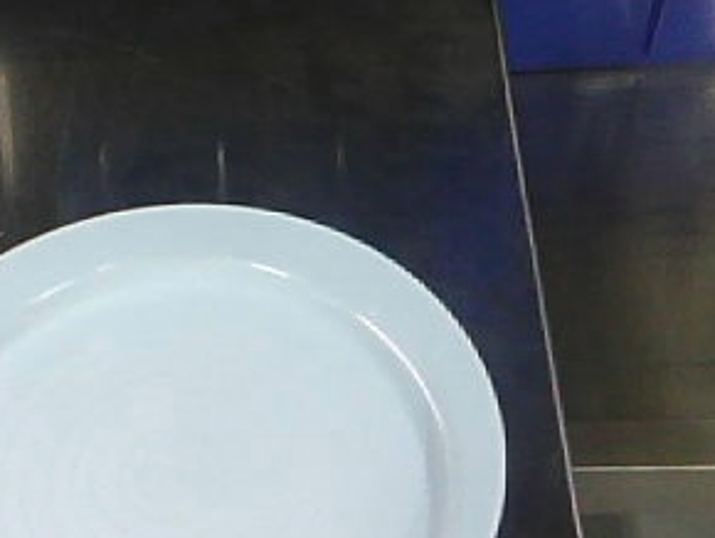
How far from the surface at (x=585, y=250) is the surface at (x=427, y=114)? Roughly is fine.
Answer: 56 centimetres
quick q: the surface at (x=585, y=250) farther from cam than the surface at (x=292, y=104)?
Answer: yes
I need to know if the surface at (x=6, y=356) is closer than 20 centimetres to the camera.
Answer: no
distance from camera to the surface at (x=427, y=114)? Roughly is fine.
Answer: 46 centimetres
depth from camera for the surface at (x=99, y=161)
Roughly is fine.
Answer: 44 centimetres
Guess how far the surface at (x=94, y=62) is from the lens. Roughly is fine.
Answer: 48 centimetres
How far from the camera would you say the surface at (x=597, y=173) is? Roughly is fine.
Answer: 106 centimetres
